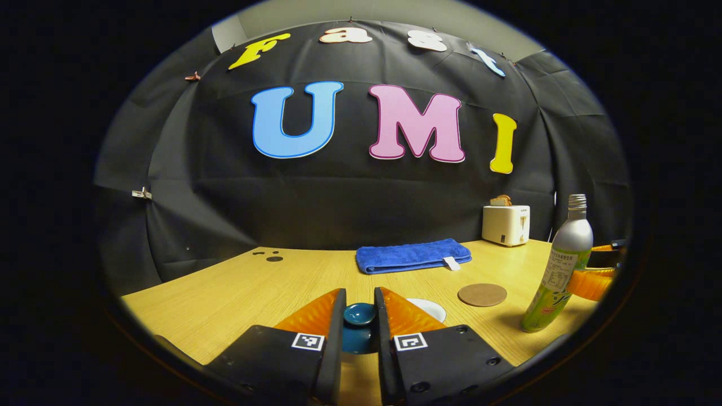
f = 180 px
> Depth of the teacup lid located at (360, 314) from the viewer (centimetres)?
I'd say 11.0 centimetres.
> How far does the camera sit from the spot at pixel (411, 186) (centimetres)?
Roughly 61.1 centimetres from the viewpoint.
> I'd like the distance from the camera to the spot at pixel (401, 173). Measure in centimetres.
Depth: 59.6 centimetres.
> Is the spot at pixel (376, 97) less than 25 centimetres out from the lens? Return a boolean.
False
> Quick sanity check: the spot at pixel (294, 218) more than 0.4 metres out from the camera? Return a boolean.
True
